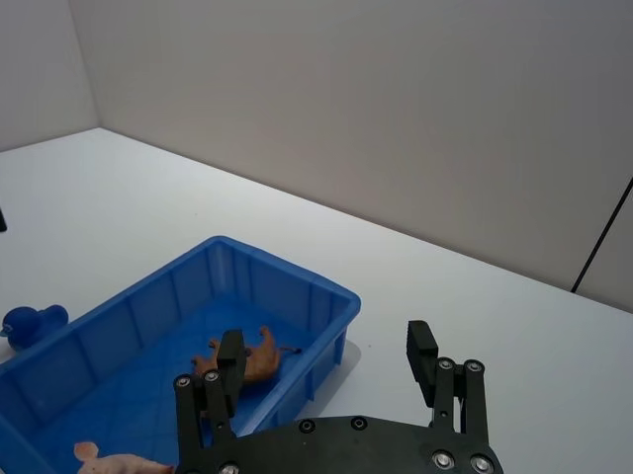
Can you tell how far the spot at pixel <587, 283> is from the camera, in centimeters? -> 47.1 cm
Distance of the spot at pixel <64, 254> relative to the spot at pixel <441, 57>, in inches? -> 20.5 in
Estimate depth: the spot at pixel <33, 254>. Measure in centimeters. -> 48.9 cm
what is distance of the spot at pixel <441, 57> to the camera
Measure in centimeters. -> 44.5 cm
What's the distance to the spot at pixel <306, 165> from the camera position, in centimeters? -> 62.1 cm
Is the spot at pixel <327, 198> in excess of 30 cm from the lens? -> yes
